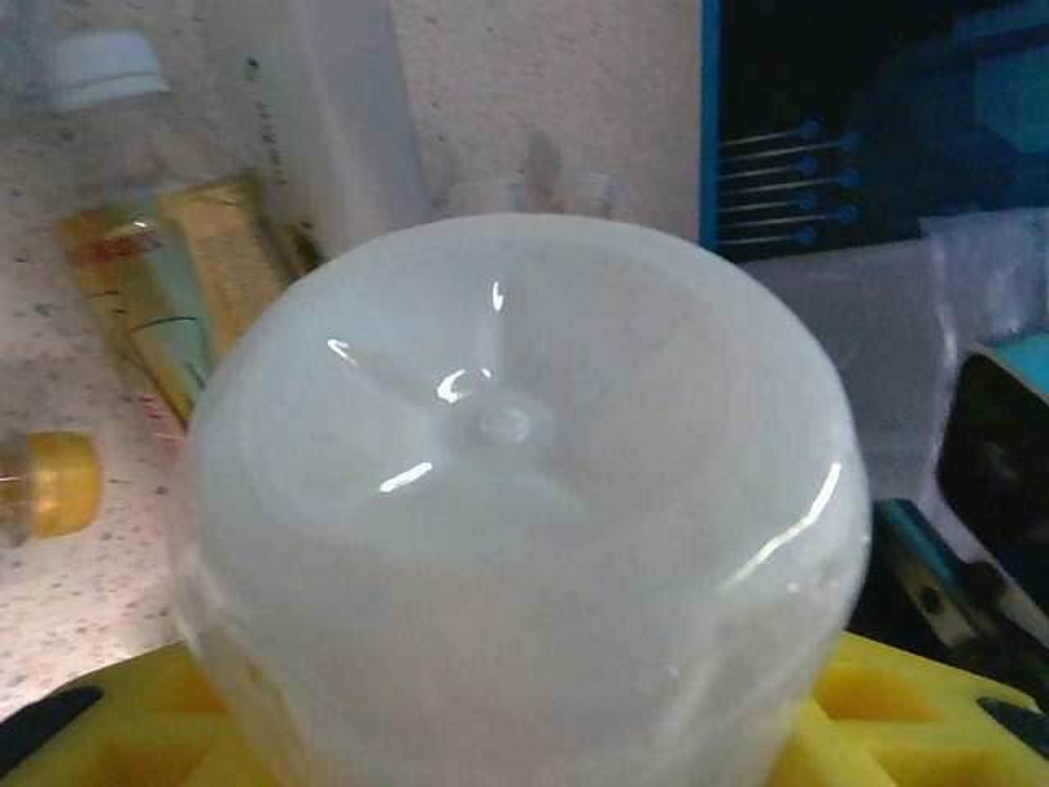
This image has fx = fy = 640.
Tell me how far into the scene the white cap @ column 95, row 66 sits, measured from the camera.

17.4 cm.

